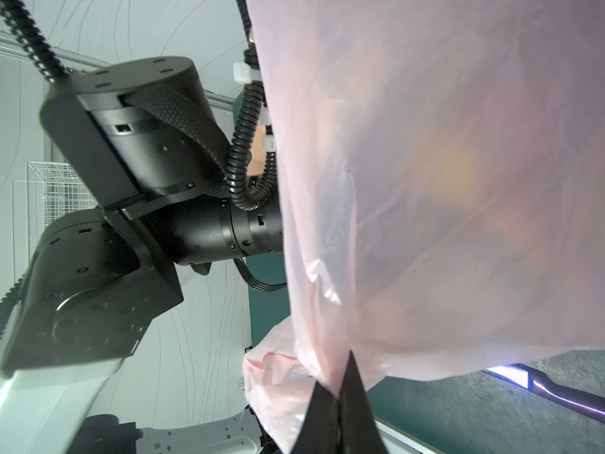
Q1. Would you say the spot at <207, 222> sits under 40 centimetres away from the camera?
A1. Yes.

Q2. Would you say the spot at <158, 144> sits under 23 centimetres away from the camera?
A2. Yes.

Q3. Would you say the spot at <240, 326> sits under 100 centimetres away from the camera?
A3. Yes.

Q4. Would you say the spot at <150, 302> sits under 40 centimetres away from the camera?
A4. Yes.

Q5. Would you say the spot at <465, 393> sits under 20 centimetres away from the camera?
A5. No.

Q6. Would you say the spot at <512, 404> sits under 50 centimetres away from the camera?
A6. Yes.

